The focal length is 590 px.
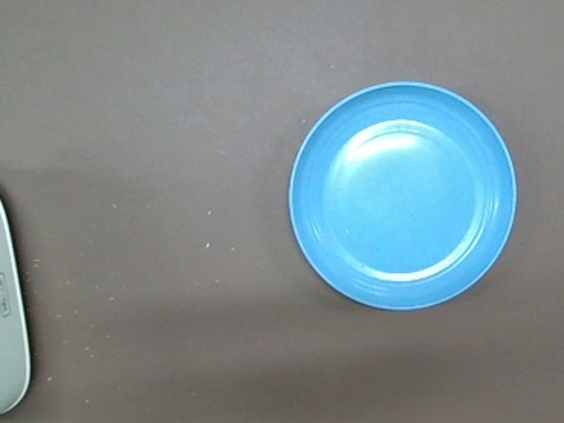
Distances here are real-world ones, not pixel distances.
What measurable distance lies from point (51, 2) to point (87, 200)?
0.174 m

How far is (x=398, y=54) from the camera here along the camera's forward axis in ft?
1.748

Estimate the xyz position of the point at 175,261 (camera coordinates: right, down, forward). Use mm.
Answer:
(-98, 48, 554)

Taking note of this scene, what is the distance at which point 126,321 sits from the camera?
560 millimetres

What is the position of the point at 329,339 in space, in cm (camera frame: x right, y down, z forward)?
(4.5, 12.2, 55.1)

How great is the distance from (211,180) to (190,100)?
0.074 meters

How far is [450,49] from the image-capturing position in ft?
1.739

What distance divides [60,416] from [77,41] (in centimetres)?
34.7

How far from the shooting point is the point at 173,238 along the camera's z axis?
0.553m

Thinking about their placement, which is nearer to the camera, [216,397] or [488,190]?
[488,190]

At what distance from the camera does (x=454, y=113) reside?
0.517 meters

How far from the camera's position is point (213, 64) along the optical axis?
0.542 metres

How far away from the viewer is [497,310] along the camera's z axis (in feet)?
1.773

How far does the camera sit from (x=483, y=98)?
53.1cm

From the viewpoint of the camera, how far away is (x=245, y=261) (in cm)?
55.1

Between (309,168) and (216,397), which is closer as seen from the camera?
(309,168)

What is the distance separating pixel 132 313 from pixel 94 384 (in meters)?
0.079

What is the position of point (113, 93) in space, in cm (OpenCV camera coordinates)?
(-14.8, -10.3, 54.9)

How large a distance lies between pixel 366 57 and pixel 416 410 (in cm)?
33.3

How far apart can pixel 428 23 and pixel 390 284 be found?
0.235 m
